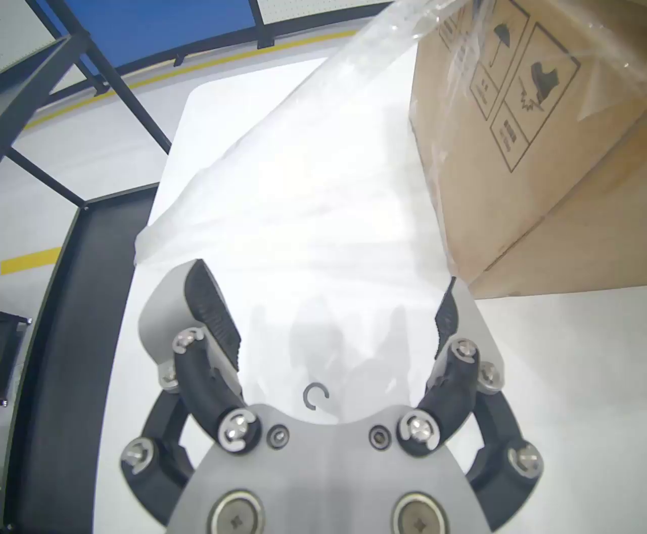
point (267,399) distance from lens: 17.9 cm
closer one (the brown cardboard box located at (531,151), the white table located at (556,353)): the brown cardboard box
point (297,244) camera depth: 23.2 cm
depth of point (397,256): 21.0 cm
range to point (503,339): 16.7 cm
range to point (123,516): 15.8 cm
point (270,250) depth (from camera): 23.4 cm
